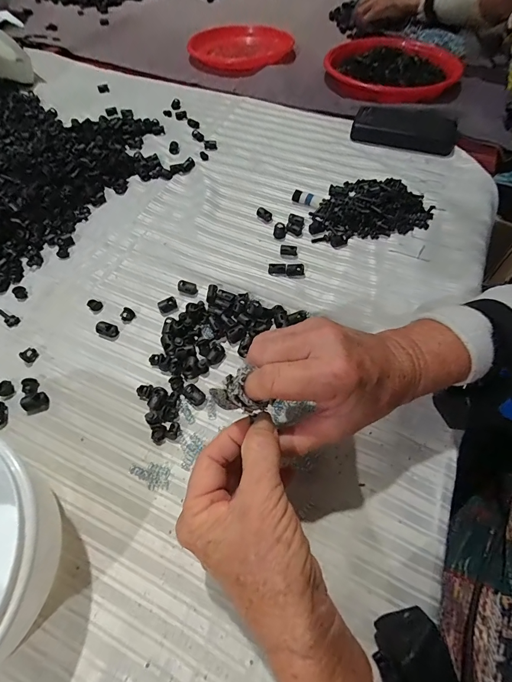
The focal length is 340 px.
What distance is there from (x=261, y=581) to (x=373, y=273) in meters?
0.322

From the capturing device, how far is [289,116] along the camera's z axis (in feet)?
1.848

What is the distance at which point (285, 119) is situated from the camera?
1.833 ft

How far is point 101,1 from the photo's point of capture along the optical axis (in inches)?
32.55

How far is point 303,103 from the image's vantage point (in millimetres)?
574

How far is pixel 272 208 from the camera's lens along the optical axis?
0.449 m

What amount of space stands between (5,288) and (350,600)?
1.432 feet

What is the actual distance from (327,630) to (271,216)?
1.326 ft

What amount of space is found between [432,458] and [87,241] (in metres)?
0.438

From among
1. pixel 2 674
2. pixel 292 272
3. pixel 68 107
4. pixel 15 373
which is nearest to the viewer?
pixel 2 674

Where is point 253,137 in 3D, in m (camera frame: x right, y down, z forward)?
(-0.003, -0.327, 0.544)

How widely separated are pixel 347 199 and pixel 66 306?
356 mm

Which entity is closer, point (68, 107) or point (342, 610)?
point (342, 610)

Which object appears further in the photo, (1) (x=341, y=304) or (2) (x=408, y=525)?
(1) (x=341, y=304)

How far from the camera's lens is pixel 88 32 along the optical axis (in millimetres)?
739

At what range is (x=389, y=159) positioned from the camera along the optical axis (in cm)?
48.2

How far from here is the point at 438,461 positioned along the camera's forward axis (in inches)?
10.96

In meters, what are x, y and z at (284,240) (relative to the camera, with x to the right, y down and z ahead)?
(0.035, -0.123, 0.417)

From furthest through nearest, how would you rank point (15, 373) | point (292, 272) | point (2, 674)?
point (292, 272) > point (15, 373) > point (2, 674)

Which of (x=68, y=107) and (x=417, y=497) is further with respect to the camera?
(x=68, y=107)

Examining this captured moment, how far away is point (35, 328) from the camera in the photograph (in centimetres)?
34.7

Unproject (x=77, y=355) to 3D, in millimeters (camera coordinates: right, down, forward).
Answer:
(-175, 14, 332)
